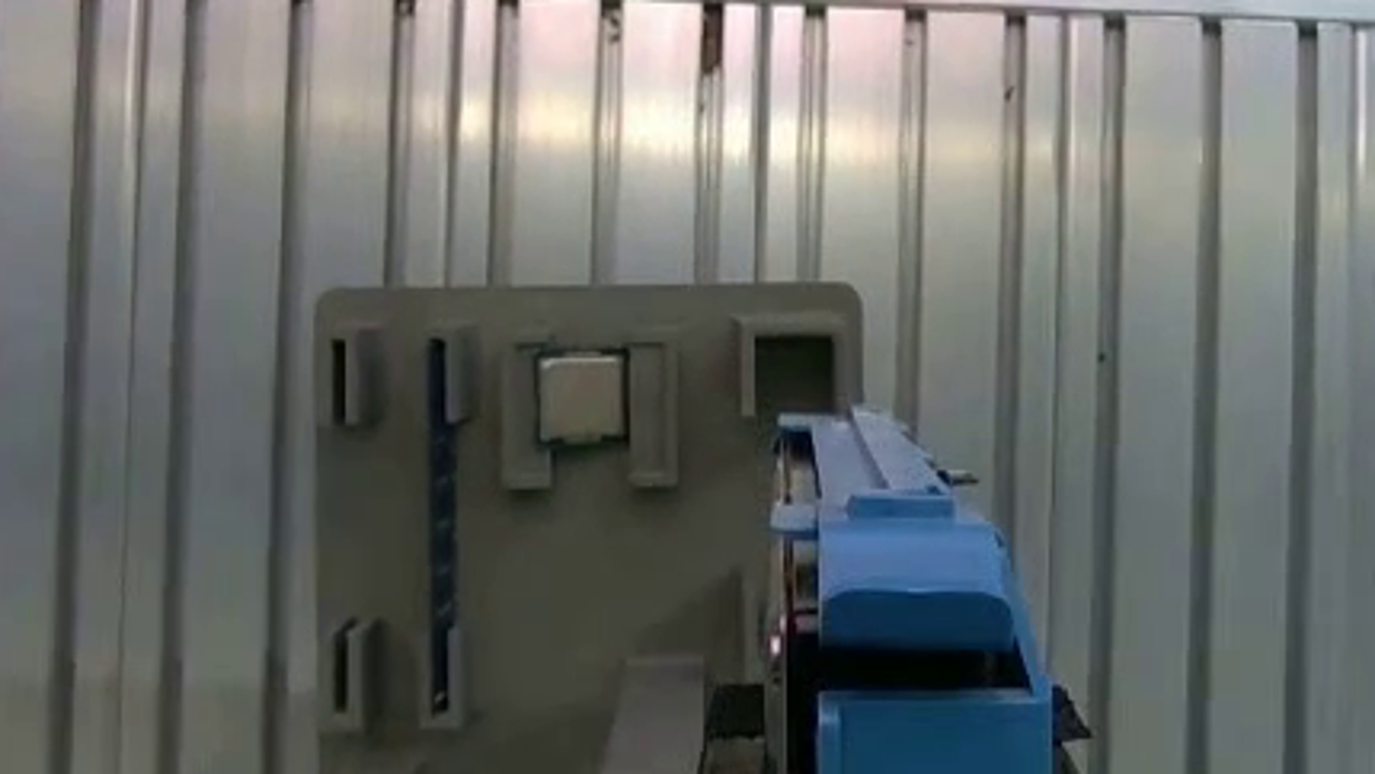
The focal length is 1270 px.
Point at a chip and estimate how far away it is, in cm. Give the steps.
Position in the image: (583, 398)
Opposite edges: (581, 353), (581, 442)
Apparent span = 442 − 353 = 89 px
Real span ≈ 3.3 cm
Depth = focal length × real span / apparent span = 1270 × 3.3 / 89 = 47.1 cm
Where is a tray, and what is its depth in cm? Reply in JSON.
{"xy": [602, 577], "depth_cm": 48.2}
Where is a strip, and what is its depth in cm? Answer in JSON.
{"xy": [449, 529], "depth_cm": 47.6}
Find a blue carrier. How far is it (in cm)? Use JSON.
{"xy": [922, 750], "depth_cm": 11.2}
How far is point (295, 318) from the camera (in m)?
0.49
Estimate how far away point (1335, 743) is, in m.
0.50
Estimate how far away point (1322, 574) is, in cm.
50.5
